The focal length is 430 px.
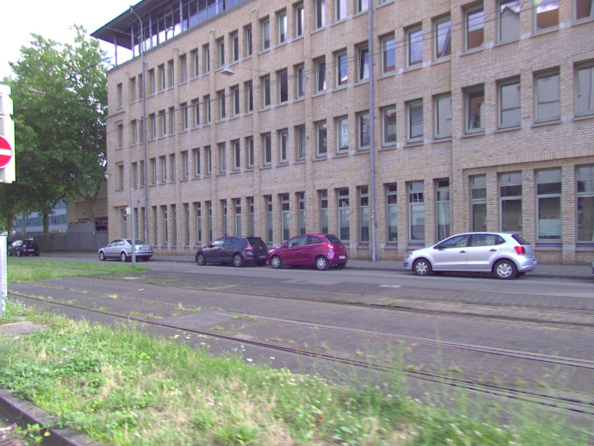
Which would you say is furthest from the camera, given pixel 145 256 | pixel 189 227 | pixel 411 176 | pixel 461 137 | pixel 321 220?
pixel 189 227

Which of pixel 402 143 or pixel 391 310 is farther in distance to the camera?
pixel 402 143

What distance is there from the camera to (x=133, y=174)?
33.6 m

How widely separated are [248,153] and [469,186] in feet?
42.7

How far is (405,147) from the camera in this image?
65.1 feet

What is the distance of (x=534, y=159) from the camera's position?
55.4 feet

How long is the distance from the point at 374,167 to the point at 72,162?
86.9 ft

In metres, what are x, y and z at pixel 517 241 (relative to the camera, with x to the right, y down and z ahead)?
(6.43, 0.54, 13.26)

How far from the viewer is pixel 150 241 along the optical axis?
31738 mm

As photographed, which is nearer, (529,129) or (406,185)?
(529,129)

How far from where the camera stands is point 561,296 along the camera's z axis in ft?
30.6

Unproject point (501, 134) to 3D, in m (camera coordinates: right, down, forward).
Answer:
(7.87, -3.32, 17.55)

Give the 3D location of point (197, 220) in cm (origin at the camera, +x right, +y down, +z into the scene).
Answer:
(-686, -15, 2916)

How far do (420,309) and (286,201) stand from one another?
19682mm

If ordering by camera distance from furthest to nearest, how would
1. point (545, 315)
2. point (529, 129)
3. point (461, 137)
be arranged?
1. point (461, 137)
2. point (529, 129)
3. point (545, 315)

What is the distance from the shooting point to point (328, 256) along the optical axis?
1720 centimetres

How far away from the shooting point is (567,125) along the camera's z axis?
16.3 meters

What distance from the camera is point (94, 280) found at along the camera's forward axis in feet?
49.1

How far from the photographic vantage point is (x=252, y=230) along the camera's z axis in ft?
86.1

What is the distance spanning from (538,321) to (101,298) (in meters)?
9.02

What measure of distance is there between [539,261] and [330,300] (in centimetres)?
783

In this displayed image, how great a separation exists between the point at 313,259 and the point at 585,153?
10217 millimetres

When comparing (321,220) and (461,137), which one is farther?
(321,220)
